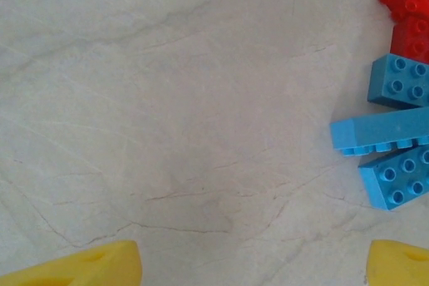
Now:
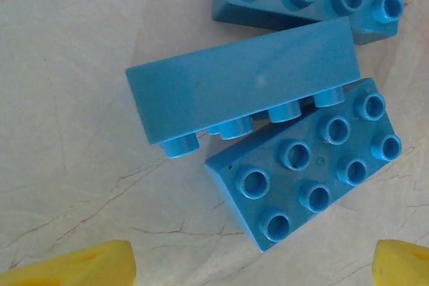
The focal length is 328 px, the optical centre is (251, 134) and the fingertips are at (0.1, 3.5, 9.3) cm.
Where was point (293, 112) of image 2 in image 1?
[408, 144]
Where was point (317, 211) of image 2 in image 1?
[417, 194]
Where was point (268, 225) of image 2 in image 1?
[393, 195]
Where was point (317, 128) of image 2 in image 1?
[418, 154]
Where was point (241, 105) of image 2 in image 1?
[389, 137]
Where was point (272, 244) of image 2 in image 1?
[394, 206]
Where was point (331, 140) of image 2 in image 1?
[424, 161]
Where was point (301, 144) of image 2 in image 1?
[410, 160]
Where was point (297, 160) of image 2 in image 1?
[408, 167]
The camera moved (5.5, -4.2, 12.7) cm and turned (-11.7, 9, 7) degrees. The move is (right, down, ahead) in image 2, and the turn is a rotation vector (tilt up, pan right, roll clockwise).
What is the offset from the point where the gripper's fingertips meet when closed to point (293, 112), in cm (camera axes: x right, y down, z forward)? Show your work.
In image 1: (408, 144)
Lens distortion: too large to triangulate
Estimated depth ≈ 9.3 cm
Right of the camera = (x - centre x) × depth / focal length = (293 - 251) × 9.3 / 328 = 1.2 cm
Down from the camera = (y - centre y) × depth / focal length = (112 - 134) × 9.3 / 328 = -0.6 cm
Offset = (right, down, depth) - fingertips = (1.2, -0.6, 9.3) - (0.1, 3.5, 9.3) = (1.1, -4.1, 0.0) cm
Would closing now pinch that exact spot? no
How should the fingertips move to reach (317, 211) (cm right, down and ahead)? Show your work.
In image 1: (417, 194)
Lens distortion: small
With the camera's turn undone = (417, 194) rotated by (11.7, -9, -7) degrees = (357, 109)
Shift in y = 109 - 211 = -102 px
Pixels from centre = 109 - 134 = -25 px
Depth = (focal length × move down - pixels from centre × move ahead) / shift = (328 × (-4.2) - (-25) × 12.7) / (-102) = (-1377.6 - (-317.5)) / (-102) = -1060.1 / (-102) = 10.4 cm
Right of the camera = (x - centre x) × depth / focal length = (317 - 251) × 10.4 / 328 = 2.1 cm
Down from the camera = (y - centre y) × depth / focal length = (211 - 134) × 10.4 / 328 = 2.4 cm
Offset = (right, down, depth) - fingertips = (2.1, 2.4, 10.4) - (0.1, 3.5, 9.3) = (2.0, -1.1, 1.1) cm
Would closing now pinch that exact spot? maybe
